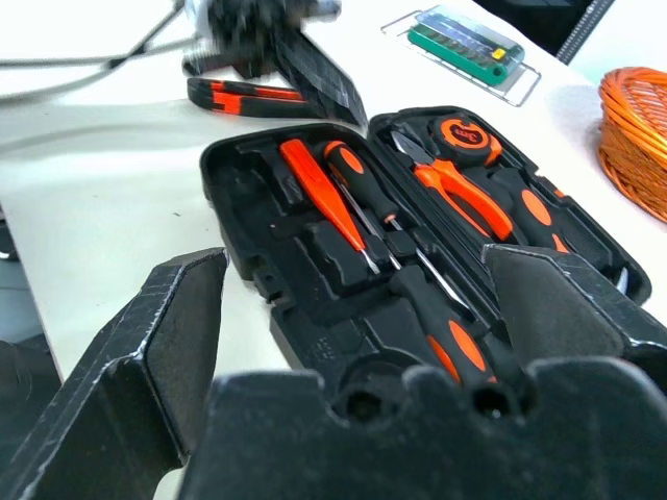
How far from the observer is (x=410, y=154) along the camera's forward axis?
1.151 feet

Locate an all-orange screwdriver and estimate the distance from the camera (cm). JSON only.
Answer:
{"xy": [307, 175], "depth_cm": 30.9}

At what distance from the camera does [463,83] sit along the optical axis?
1.771ft

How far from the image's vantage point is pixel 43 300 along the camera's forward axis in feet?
0.752

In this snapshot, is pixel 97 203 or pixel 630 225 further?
pixel 630 225

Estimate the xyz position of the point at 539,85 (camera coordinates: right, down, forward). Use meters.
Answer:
(0.314, -0.242, 0.606)

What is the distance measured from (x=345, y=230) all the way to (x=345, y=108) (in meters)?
0.080

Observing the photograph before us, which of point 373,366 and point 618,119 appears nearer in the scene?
point 373,366

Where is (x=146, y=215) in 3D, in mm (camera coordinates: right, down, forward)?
(-124, -23, 281)

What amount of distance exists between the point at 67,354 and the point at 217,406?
211 millimetres

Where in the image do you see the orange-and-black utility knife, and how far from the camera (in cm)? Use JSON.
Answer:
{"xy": [246, 96], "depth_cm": 36.3}

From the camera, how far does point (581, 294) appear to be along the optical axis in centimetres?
6.5

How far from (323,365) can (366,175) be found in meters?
0.160

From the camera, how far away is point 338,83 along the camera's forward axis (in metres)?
0.248

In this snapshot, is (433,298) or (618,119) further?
(618,119)

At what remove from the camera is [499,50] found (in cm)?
57.0

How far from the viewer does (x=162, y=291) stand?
6.8 cm

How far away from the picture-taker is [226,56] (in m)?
0.253

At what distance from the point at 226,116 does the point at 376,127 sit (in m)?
0.137
